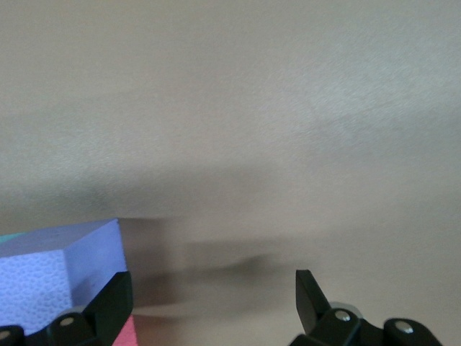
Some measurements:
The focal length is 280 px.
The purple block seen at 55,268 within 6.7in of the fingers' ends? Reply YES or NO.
YES
